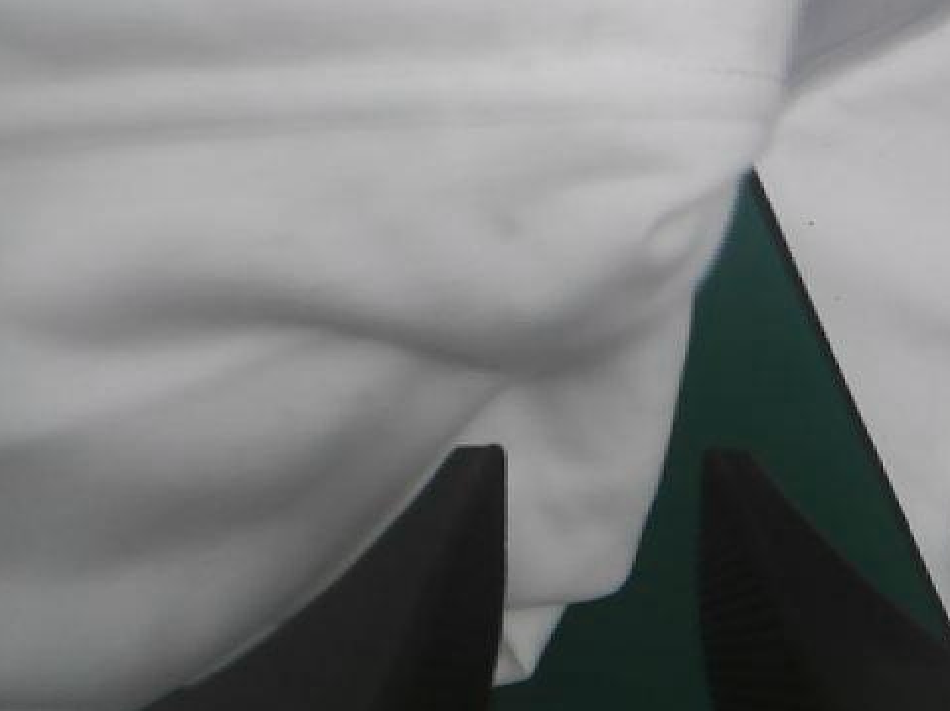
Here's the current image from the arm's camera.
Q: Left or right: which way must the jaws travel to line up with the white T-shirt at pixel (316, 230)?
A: For the white T-shirt at pixel (316, 230), it's left.
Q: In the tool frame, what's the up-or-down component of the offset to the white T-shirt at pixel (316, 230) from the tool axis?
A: Around 0.018 metres up, I think.
